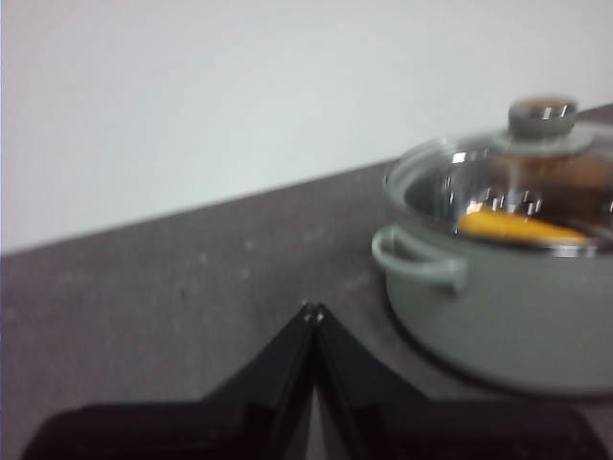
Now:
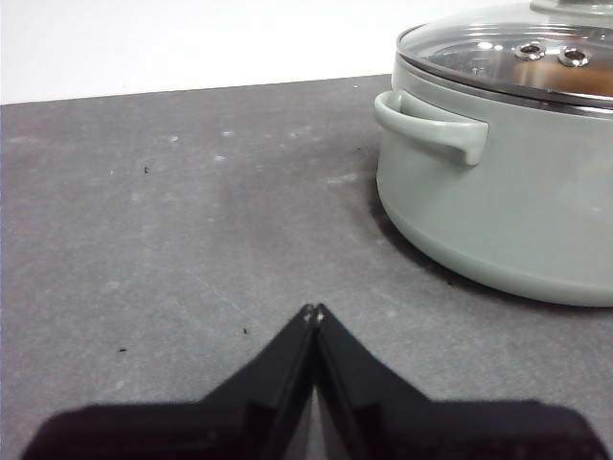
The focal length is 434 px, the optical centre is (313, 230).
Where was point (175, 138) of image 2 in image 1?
[205, 258]
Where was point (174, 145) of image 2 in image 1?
[205, 265]
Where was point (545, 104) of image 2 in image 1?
[509, 245]
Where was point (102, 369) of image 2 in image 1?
out of view
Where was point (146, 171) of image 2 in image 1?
[183, 296]
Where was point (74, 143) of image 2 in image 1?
[117, 275]
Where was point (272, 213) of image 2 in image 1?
hidden
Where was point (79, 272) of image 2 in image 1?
hidden
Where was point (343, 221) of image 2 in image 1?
[362, 329]
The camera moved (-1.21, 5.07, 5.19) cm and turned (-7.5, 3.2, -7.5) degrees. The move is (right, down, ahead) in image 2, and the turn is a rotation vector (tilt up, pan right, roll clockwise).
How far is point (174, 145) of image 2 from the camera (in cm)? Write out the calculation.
In image 1: (205, 265)
Lens distortion: small
Without the rotation = (205, 265) rotated by (7.5, -3.2, 7.5) degrees = (179, 192)
Parallax in y = 192 - 145 = 47 px
Pixels from centre = 192 - 230 = -38 px
Depth = (focal length × move down - pixels from centre × move ahead) / parallax = (434 × 5.07 - (-38) × 5.19) / 47 = (2200.38 - (-197.22)) / 47 = 2397.6 / 47 = 51.0 cm
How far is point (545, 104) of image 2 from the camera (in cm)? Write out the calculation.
In image 1: (509, 245)
Lens distortion: small
Without the rotation = (509, 245) rotated by (7.5, -3.2, 7.5) degrees = (481, 212)
Parallax in y = 212 - 104 = 108 px
Pixels from centre = 212 - 230 = -18 px
Depth = (focal length × move down - pixels from centre × move ahead) / parallax = (434 × 5.07 - (-18) × 5.19) / 108 = (2200.38 - (-93.42)) / 108 = 2293.8 / 108 = 21.2 cm
